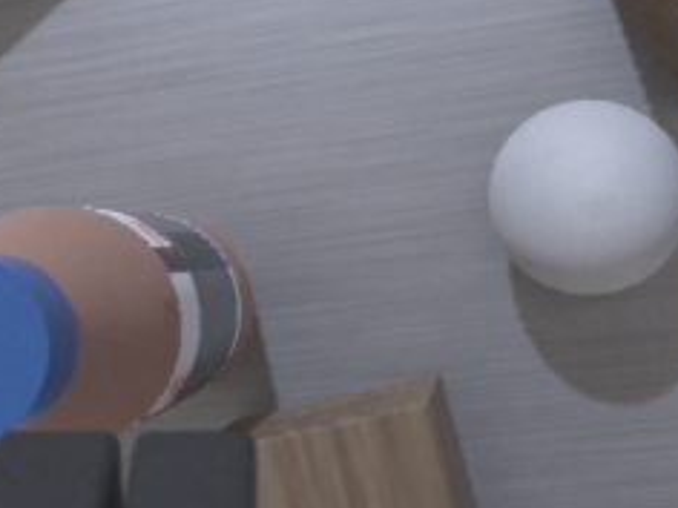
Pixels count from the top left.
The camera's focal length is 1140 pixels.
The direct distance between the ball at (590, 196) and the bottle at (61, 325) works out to 4 in.
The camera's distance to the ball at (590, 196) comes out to 9 in.
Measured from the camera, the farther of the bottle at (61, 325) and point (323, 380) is point (323, 380).
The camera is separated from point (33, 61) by 12 in.
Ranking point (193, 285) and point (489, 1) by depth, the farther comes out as point (489, 1).
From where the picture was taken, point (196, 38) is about 11 in away.
